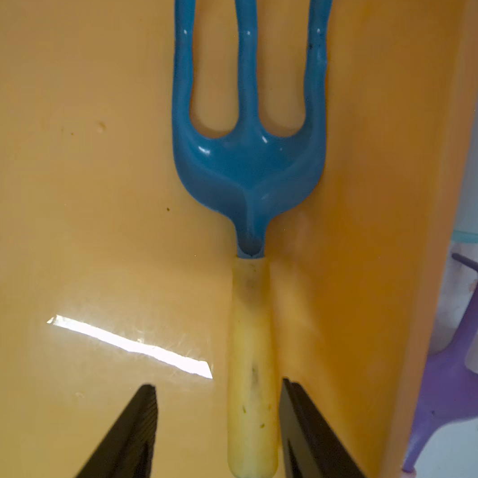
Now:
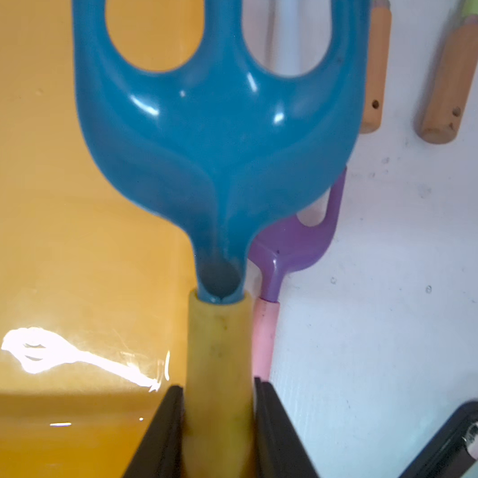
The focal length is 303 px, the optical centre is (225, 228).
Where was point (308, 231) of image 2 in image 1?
[477, 379]
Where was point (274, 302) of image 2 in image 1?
[410, 471]
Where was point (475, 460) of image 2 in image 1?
out of view
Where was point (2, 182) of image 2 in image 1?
[45, 250]
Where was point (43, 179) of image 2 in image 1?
[102, 251]
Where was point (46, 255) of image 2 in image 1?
[99, 353]
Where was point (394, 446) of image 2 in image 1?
out of view
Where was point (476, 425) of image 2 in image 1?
out of view
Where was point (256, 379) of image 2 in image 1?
on the gripper
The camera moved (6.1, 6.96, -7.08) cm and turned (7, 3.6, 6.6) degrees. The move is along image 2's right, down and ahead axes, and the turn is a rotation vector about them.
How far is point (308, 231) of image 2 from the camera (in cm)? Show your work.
Match in image 1: (477, 379)
Lens distortion: small, but non-square pixels can throw off triangulation
Depth ≈ 21.2 cm
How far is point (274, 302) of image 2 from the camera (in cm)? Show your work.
Match in image 1: (410, 471)
Lens distortion: small, but non-square pixels can throw off triangulation
Depth ≈ 21.1 cm
